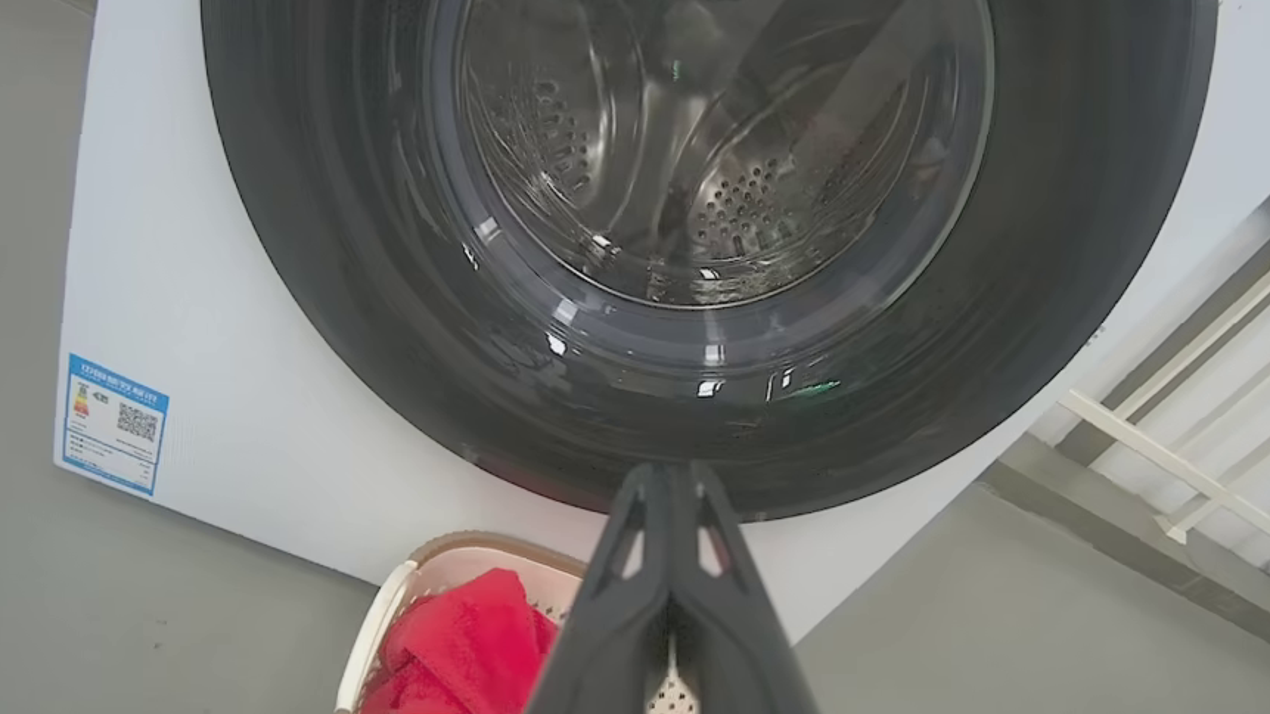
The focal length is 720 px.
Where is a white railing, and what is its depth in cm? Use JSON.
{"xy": [1170, 458], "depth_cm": 143.9}
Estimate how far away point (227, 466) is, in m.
0.53
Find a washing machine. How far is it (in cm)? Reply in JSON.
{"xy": [626, 155], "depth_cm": 43.4}
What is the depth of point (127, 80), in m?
0.38
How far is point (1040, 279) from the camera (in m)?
0.39
